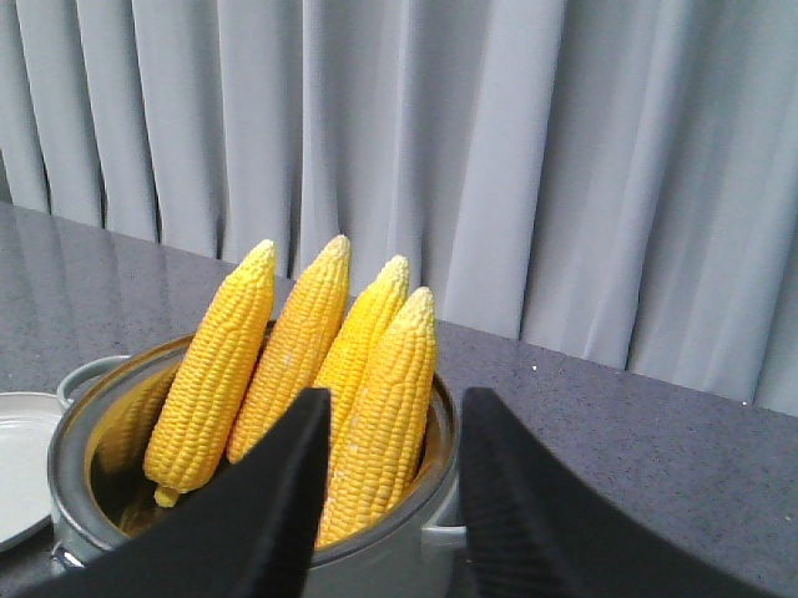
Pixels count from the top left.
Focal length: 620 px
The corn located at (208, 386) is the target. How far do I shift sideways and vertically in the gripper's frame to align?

Left: 12 cm; down: 14 cm.

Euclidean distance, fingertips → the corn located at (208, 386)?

~32 cm.

